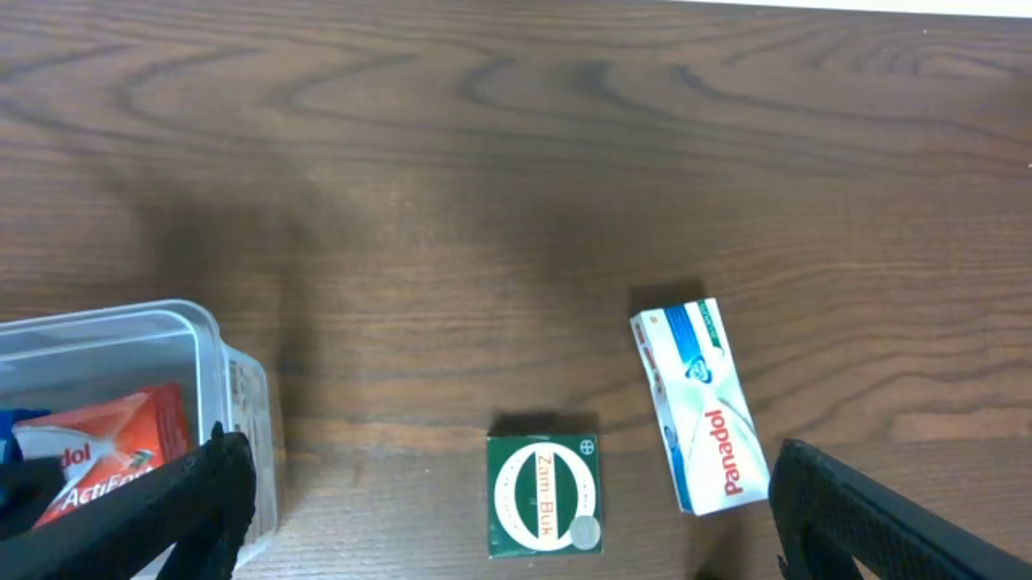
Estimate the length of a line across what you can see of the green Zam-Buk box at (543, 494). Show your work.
Physical span ≈ 6.2 cm
Endpoints: (488, 497), (599, 493)
Span in the image = √((599 − 488)² + (497 − 493)²) = 111 px
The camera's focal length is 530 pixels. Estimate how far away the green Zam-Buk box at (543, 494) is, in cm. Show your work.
Distance = focal length × physical span ÷ span in the image = 530 × 6.2 ÷ 111 = 29.6 cm
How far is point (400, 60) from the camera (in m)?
0.383
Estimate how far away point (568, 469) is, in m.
0.291
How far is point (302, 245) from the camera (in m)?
0.339
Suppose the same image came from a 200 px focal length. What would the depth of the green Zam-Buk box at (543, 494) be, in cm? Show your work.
Distance = focal length × physical span ÷ span in the image = 200 × 6.2 ÷ 111 = 11.2 cm
